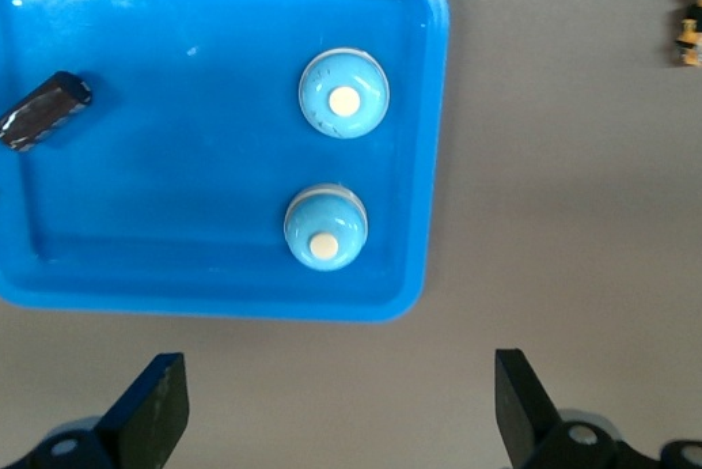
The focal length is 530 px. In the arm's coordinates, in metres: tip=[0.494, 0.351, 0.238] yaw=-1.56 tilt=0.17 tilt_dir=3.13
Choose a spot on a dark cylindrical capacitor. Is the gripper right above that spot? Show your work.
Dark cylindrical capacitor: pixel (63, 93)
Where the gripper would land: (357, 158)
Error right in the image ≈ -0.193 m
Error up in the image ≈ 0.058 m
Image right, in the arm's axes = (cos(yaw), sin(yaw)) = (cos(-1.56), sin(-1.56)) = (0.011, -1.000)
Image up, in the arm's axes = (-sin(yaw), cos(yaw)) = (1.000, 0.011)
Move = error right × image right + error up × image up = -0.193 × (0.011, -1.000) + 0.058 × (1.000, 0.011) = (0.056, 0.194) m
New position = tip + move = (0.494, 0.351) + (0.056, 0.194) = (0.550, 0.545) m
Length of the move = √(0.056² + 0.194²) = 0.202 m
Lined up (within 0.02 m)? 0.202 ≥ 0.02, so no
